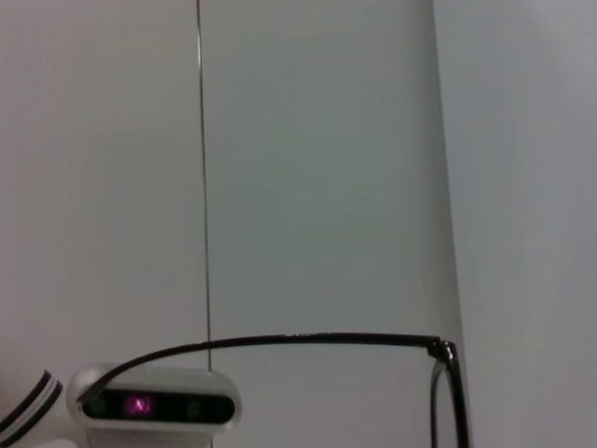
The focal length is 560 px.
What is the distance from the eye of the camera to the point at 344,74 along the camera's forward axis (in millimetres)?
828

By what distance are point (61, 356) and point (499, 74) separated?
682mm

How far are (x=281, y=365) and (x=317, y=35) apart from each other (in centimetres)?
47.1

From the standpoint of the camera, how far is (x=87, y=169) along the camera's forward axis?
2.442 ft

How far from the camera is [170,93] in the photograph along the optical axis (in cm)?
77.5

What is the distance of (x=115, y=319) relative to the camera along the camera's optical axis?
0.745 meters

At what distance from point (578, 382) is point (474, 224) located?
0.244 meters

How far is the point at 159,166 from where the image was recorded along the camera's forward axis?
0.766 metres

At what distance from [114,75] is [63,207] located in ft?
0.616

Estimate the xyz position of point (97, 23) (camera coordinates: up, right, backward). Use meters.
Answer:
(0.268, -0.276, -0.758)

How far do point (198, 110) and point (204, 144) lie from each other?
0.047 meters

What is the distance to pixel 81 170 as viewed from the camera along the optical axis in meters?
0.743

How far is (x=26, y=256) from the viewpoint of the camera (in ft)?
2.369

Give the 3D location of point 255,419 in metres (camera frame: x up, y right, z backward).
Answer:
(-0.261, -0.067, -0.764)

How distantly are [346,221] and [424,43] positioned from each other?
0.295 metres

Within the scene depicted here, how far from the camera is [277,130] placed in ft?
2.635

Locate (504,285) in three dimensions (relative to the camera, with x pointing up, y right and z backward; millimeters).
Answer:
(-81, 271, -772)

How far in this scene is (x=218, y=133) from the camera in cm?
78.5
